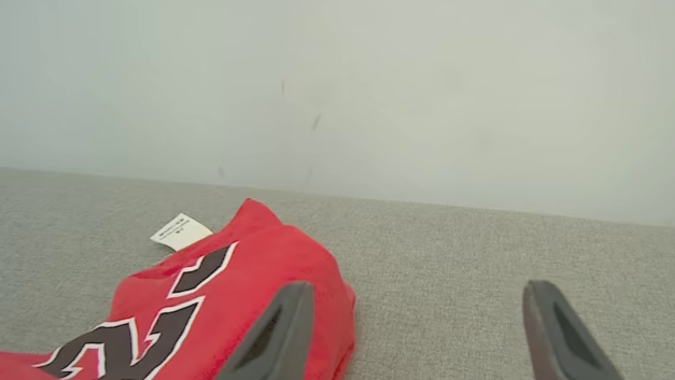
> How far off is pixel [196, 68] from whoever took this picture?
58 cm.
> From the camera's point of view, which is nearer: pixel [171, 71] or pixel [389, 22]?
Pixel [389, 22].
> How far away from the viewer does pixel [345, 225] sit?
36 cm.
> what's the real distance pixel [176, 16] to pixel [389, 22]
21 cm.
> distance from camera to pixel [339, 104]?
55 cm.
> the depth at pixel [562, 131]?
49 cm.
